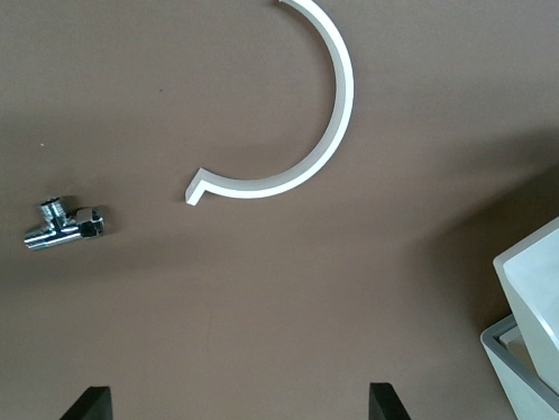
| pixel [302, 202] distance from lens | 39.2 cm. |
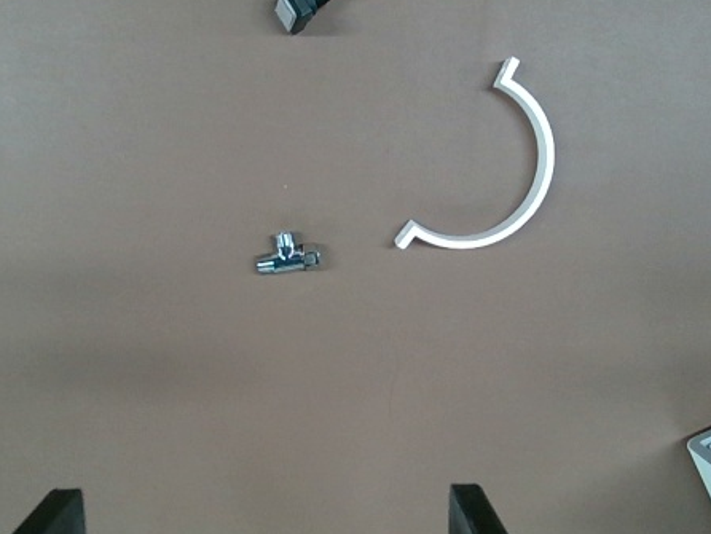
| pixel [69, 528] distance from lens | 13.7 cm. |
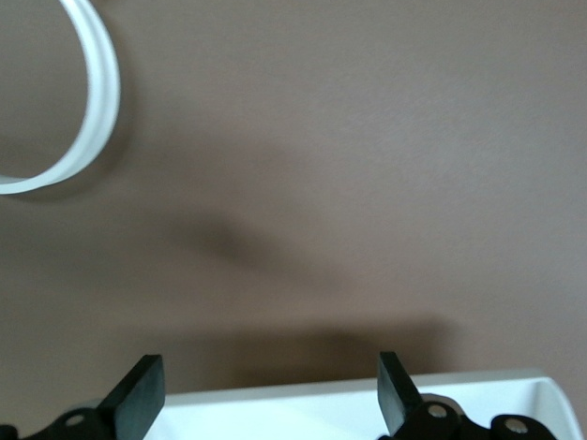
| pixel [26, 138] distance from lens | 25.8 cm. |
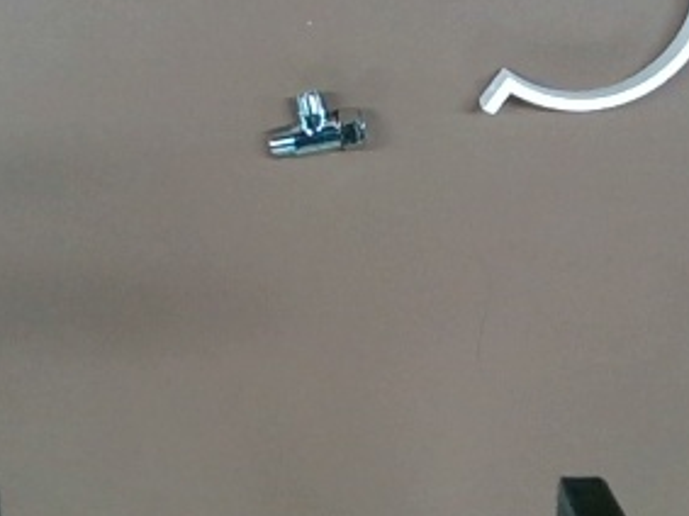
| pixel [663, 69] distance from lens | 55.1 cm. |
